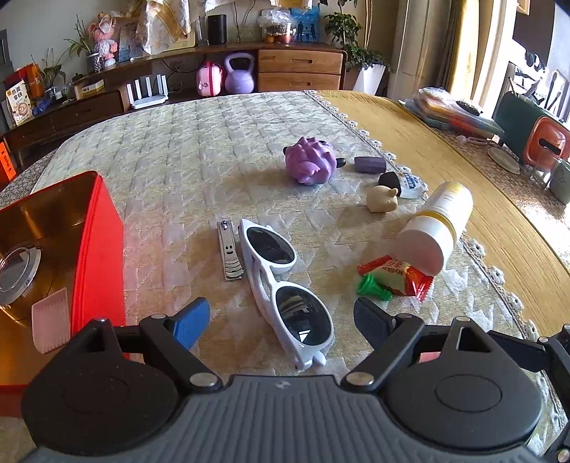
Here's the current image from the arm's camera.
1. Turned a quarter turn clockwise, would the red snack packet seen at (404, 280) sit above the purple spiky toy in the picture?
no
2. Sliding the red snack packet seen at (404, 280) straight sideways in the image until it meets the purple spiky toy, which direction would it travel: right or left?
left
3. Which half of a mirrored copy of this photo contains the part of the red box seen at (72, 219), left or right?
right
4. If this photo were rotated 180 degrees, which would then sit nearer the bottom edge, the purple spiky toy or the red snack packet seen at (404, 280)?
the purple spiky toy
